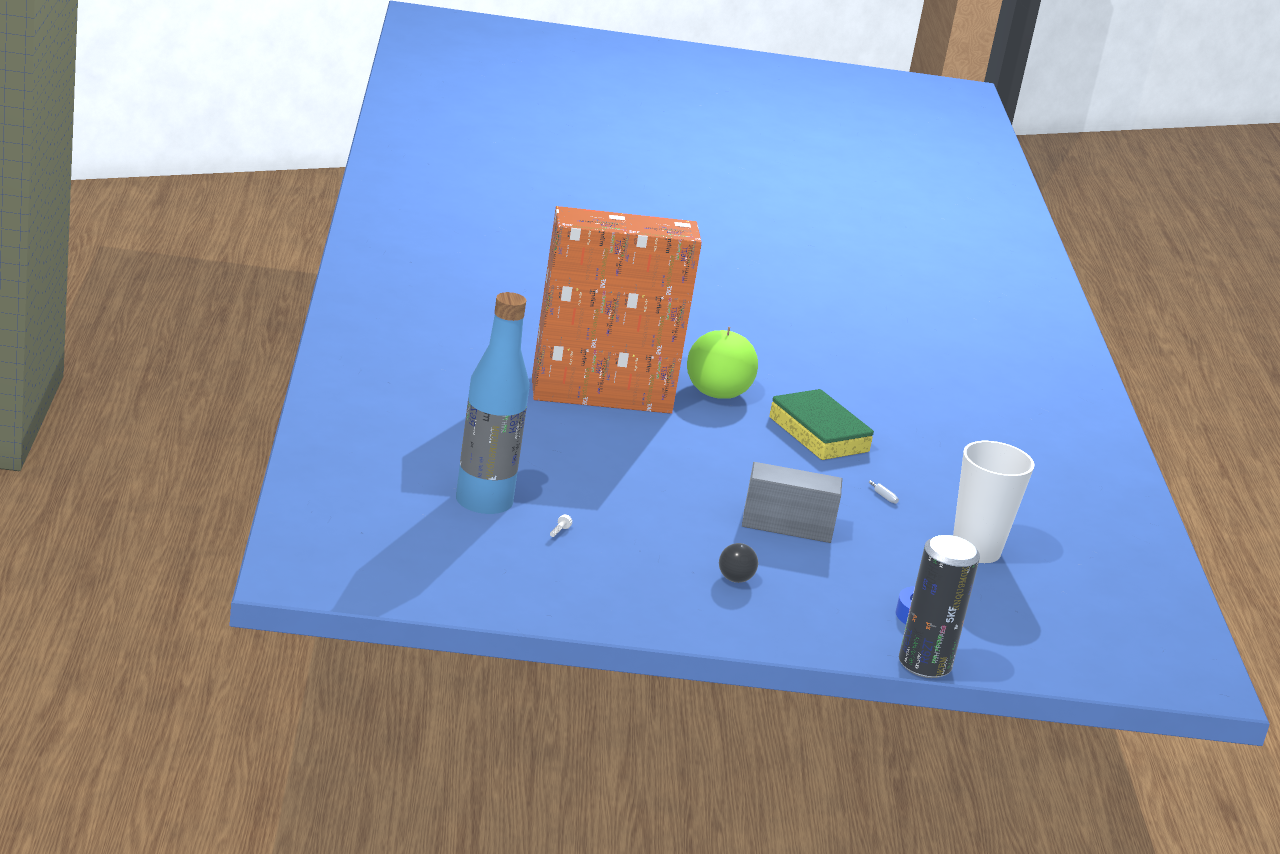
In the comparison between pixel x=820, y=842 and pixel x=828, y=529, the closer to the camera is pixel x=828, y=529.
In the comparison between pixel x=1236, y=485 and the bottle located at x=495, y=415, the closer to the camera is the bottle located at x=495, y=415.
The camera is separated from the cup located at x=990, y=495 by 2.45 meters.
